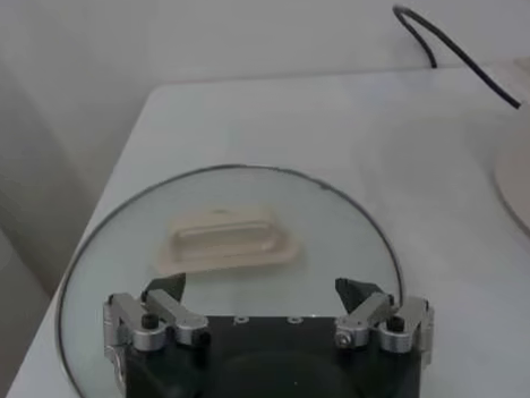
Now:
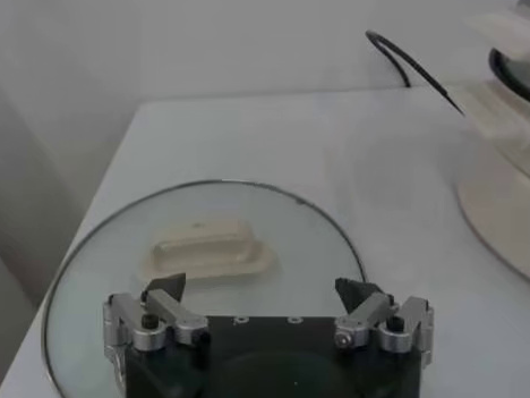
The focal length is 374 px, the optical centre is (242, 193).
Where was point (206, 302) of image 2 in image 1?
[229, 292]
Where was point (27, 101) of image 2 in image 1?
[38, 86]
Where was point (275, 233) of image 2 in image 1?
[300, 221]
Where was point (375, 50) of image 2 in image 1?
[401, 28]
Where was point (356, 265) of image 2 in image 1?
[387, 255]
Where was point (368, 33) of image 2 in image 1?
[396, 8]
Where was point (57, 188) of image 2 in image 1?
[69, 177]
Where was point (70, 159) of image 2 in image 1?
[82, 146]
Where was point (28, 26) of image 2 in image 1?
[38, 7]
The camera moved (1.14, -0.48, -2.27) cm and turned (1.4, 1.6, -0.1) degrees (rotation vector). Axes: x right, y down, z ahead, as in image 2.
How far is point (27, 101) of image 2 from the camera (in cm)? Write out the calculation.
Same point in image 1: (38, 86)
Lens distortion: small
With the camera's turn undone = (38, 86) rotated by (-1.4, -1.6, 0.1) degrees = (26, 94)
Disparity in y = 94 - 101 = -7 px, too small to triangulate
Depth by eye ≈ 61.2 cm
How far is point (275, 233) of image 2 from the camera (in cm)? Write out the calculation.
Same point in image 1: (300, 221)
Lens distortion: small
With the camera's turn undone = (300, 221) rotated by (-1.4, -1.6, 0.1) degrees = (289, 230)
Disparity in x = 289 - 275 = 14 px
Pixels from centre = 289 - 242 = 47 px
Depth = (focal length · move right - pixels from centre · move ahead) / disparity = (374 · 1.14 - 47 · (-2.27)) / 14 = (426.36 - (-106.69)) / 14 = 533.05 / 14 = 38.1 cm
